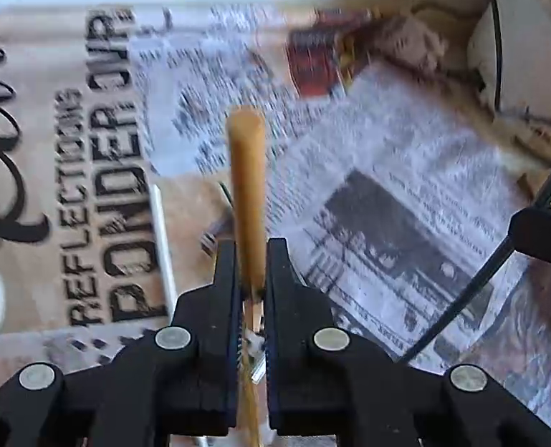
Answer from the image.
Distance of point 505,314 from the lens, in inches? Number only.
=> 13.6
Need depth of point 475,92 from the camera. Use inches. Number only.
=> 18.9
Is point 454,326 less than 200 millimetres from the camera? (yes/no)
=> no
